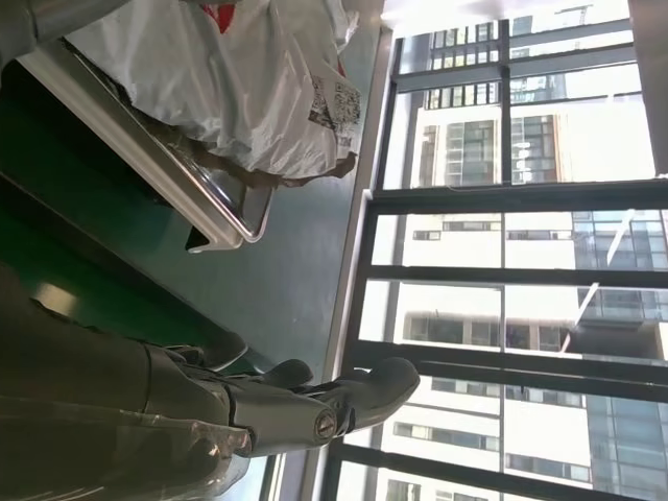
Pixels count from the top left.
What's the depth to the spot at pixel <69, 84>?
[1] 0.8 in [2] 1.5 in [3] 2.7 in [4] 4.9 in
[4]

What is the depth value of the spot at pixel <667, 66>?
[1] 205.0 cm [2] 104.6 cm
[1]

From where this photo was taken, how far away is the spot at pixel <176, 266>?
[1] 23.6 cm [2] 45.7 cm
[1]

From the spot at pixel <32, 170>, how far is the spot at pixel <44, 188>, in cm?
0.8 cm

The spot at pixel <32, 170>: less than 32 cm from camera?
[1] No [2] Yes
[2]

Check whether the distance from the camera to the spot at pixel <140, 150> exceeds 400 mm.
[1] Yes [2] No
[2]

